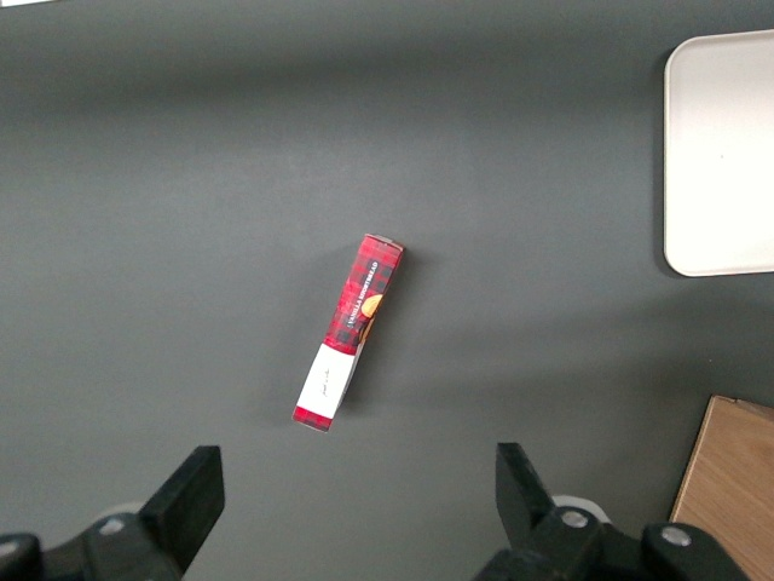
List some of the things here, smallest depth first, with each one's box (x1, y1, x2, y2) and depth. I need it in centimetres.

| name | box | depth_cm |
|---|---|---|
| red plaid box | [293, 235, 404, 431] | 47.2 |
| brown wooden box | [671, 396, 774, 581] | 51.0 |
| white tray | [664, 30, 774, 276] | 53.7 |

